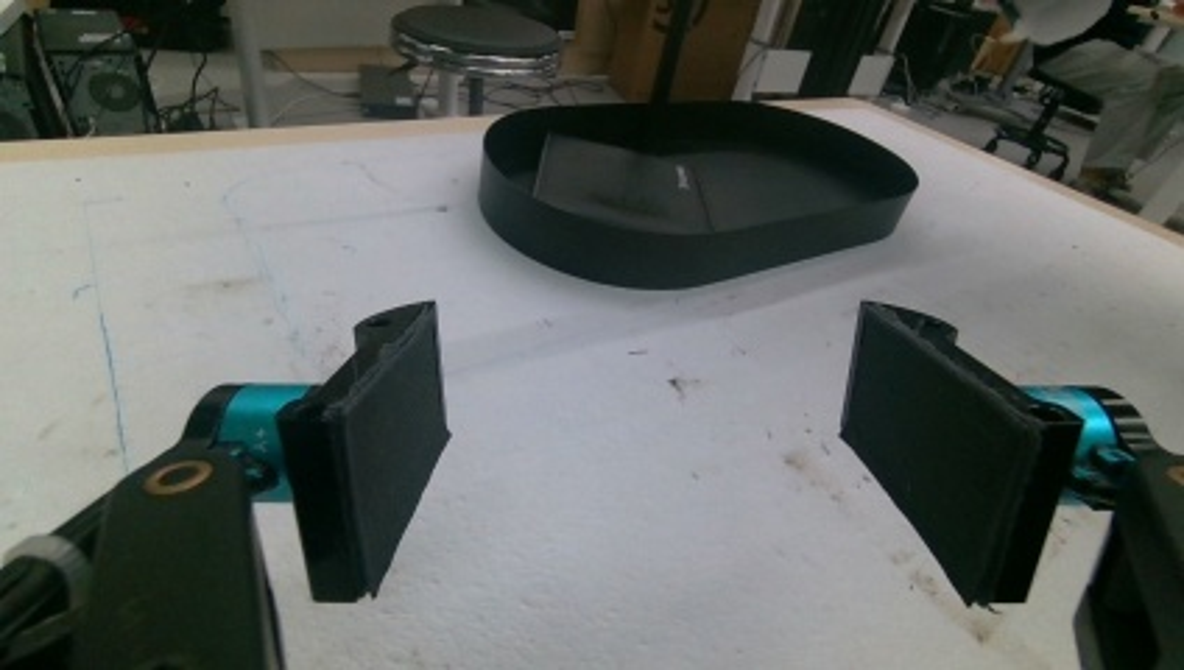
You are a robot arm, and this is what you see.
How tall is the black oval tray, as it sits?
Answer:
31 mm
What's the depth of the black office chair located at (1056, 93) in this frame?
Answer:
2705 mm
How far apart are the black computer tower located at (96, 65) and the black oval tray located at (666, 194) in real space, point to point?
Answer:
1432 mm
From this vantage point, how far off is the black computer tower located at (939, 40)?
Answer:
3387 mm
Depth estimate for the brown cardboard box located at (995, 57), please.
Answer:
3512 mm
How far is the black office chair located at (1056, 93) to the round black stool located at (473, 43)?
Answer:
2899 mm
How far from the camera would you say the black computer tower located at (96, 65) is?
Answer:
1207 mm
